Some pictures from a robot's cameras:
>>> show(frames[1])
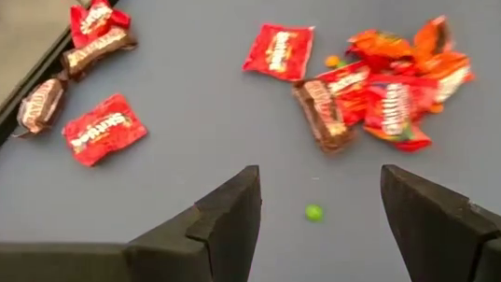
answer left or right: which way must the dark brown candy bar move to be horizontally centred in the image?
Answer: Left
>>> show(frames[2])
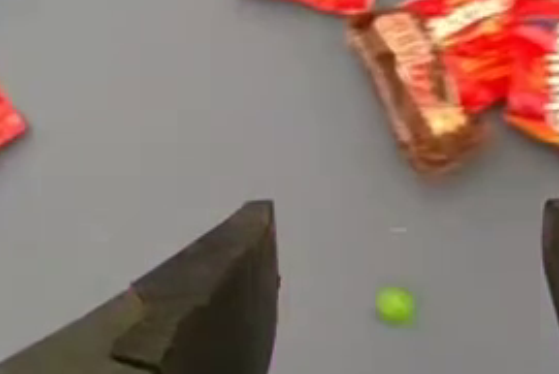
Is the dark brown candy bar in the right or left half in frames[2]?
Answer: Right
